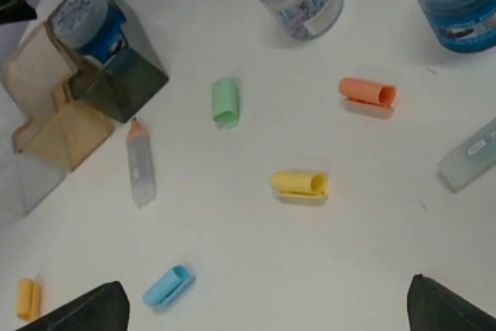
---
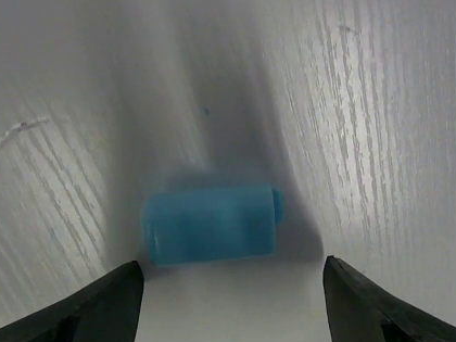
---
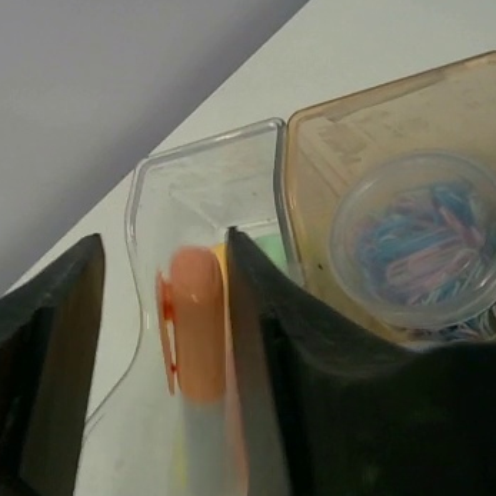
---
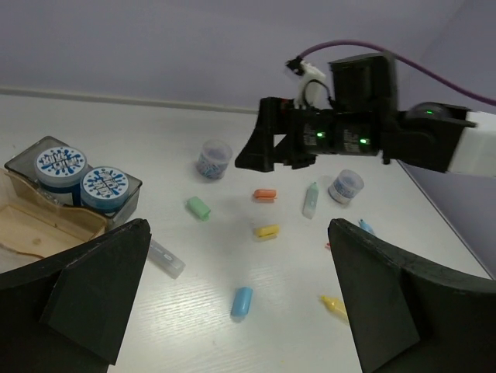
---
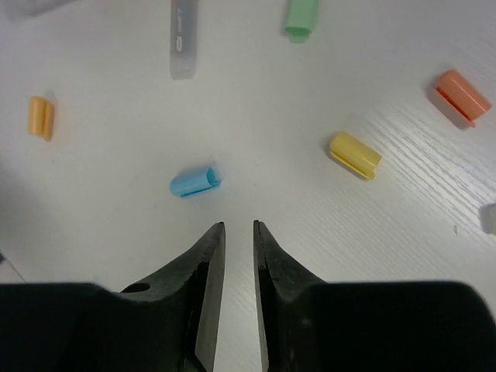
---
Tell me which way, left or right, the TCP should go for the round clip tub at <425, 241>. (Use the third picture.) That's right.
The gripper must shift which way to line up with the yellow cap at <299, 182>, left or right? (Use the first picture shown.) Right for the yellow cap at <299, 182>.
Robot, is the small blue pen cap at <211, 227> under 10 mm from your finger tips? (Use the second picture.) no
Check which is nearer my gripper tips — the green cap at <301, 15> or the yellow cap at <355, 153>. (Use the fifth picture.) The closer one is the yellow cap.
